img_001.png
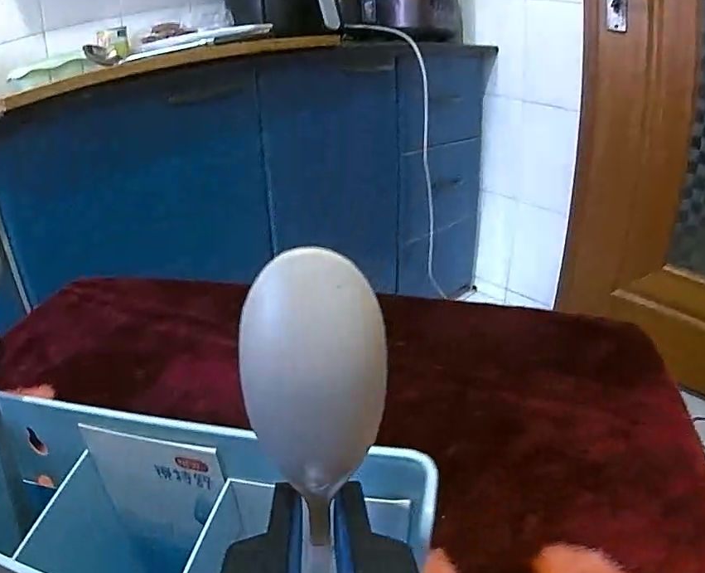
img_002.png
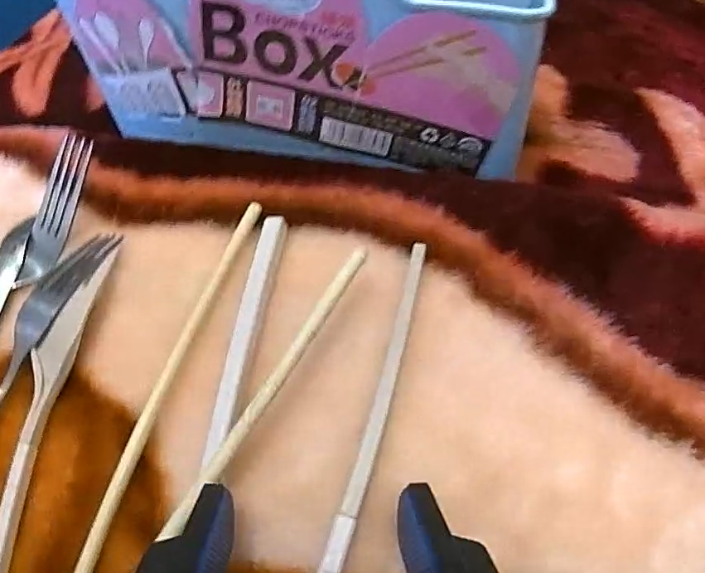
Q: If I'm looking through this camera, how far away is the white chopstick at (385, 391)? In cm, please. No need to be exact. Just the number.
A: 14
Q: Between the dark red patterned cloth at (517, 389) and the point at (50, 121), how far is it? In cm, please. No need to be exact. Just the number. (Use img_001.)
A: 66
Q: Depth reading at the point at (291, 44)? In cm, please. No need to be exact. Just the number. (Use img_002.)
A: 16
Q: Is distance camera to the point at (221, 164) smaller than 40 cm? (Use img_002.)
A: Yes.
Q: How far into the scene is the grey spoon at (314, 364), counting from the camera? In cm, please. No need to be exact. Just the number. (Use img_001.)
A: 8
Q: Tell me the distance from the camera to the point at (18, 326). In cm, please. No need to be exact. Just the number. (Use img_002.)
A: 16
